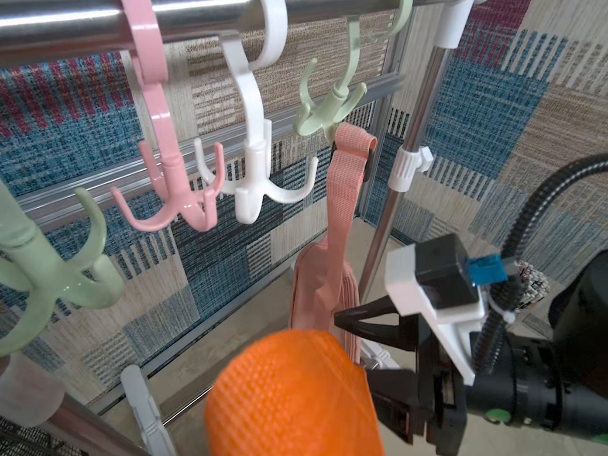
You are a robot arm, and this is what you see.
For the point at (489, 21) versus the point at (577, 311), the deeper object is the point at (489, 21).
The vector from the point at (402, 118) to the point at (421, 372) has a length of 26 in.
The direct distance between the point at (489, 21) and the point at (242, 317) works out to 29 in.
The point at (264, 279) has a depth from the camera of 29 in.
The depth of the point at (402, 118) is 29 in.
